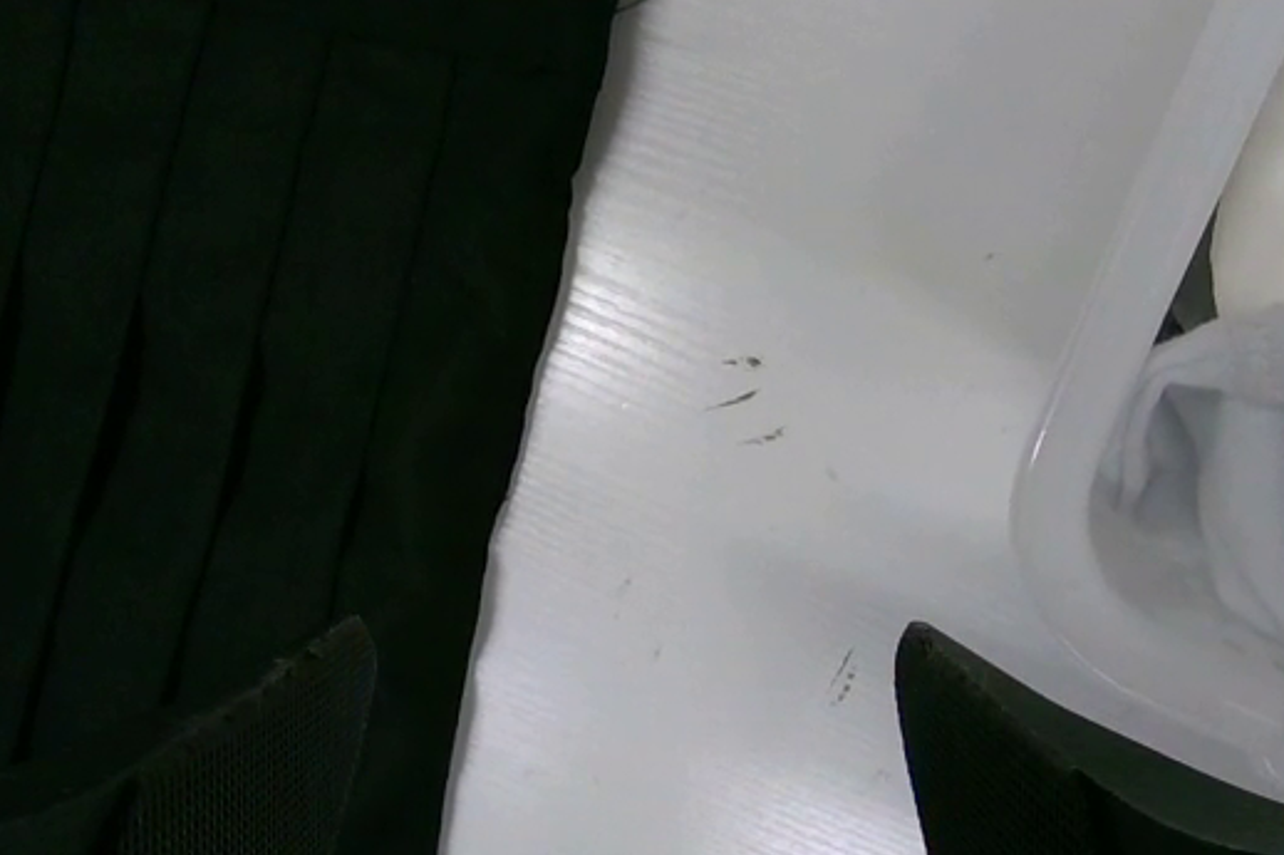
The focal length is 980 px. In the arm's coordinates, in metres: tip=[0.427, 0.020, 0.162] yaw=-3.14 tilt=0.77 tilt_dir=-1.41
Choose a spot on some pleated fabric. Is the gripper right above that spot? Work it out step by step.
Pleated fabric: at (214, 199)
Spot straight below the gripper: (729, 524)
Offset right in the image ≈ -0.158 m
Offset up in the image ≈ 0.098 m
Image right, in the arm's axes = (cos(yaw), sin(yaw)) = (cos(-3.14), sin(-3.14)) = (-1.000, -0.002)
Image up, in the arm's axes = (-sin(yaw), cos(yaw)) = (0.002, -1.000)
Move = offset right * image right + offset up * image up = -0.158 * (-1.000, -0.002) + 0.098 * (0.002, -1.000) = (0.158, -0.098) m
Goal = tip + move = (0.427, 0.020) + (0.158, -0.098) = (0.585, -0.078) m
Distance to move = sqrt(0.158^2 + (-0.098)^2) = 0.186 m
Lined up (within 0.02 m)? 0.186 >= 0.02, so no
